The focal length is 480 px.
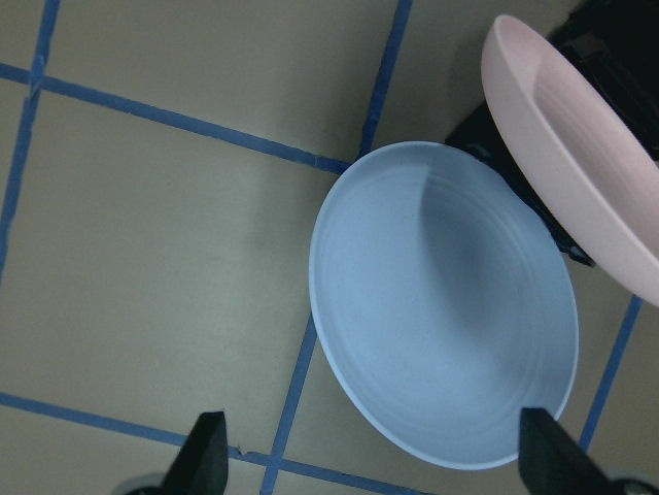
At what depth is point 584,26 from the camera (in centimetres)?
33.6

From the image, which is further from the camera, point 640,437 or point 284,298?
point 640,437

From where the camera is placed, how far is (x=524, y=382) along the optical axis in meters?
0.32

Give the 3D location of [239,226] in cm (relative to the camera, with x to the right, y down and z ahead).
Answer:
(-6.9, -1.7, 35.6)

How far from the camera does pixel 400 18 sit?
342 millimetres

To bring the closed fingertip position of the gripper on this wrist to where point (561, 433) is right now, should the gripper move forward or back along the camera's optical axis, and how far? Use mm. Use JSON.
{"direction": "back", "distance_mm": 34}

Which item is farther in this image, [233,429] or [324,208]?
[233,429]

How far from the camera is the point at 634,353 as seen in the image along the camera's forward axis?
1.272ft

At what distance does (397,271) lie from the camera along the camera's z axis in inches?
12.96

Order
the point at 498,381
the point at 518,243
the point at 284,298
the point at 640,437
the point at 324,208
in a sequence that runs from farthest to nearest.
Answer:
the point at 640,437 > the point at 284,298 > the point at 518,243 > the point at 498,381 > the point at 324,208

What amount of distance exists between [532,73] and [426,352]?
0.20 meters

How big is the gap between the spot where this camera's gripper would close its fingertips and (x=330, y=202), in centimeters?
14.4

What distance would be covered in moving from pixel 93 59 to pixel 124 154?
68 mm

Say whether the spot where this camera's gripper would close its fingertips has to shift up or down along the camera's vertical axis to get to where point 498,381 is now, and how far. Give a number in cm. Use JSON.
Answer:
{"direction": "down", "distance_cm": 3.0}

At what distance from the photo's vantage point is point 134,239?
0.35 m

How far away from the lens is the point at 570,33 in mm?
339

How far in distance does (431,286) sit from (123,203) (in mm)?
232

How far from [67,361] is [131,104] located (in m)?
0.20

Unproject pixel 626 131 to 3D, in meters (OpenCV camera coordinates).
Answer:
(0.202, -0.081, 0.327)

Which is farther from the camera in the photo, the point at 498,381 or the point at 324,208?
the point at 498,381

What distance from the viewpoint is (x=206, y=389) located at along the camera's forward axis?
37.3 centimetres

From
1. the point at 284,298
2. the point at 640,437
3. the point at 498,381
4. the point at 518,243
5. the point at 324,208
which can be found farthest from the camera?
the point at 640,437

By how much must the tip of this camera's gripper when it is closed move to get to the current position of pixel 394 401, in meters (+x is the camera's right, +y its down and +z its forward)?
(0.027, 0.038, 0.139)

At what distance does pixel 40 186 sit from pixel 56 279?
69 millimetres

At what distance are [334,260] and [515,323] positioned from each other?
140mm

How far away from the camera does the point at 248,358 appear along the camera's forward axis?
371 millimetres

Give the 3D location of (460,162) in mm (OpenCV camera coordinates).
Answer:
(87, -59, 324)
